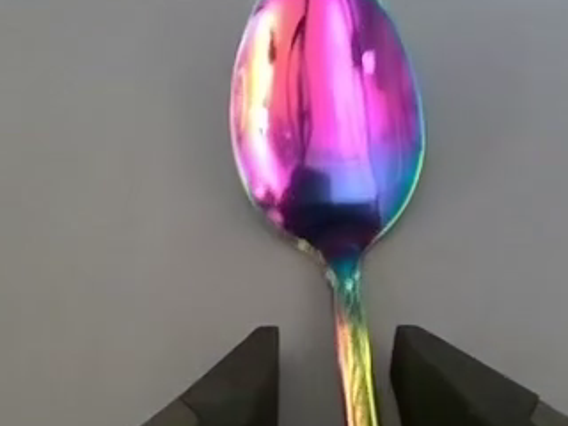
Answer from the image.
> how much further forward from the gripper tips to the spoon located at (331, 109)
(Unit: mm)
14mm more.
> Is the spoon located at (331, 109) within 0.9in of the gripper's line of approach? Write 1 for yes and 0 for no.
0
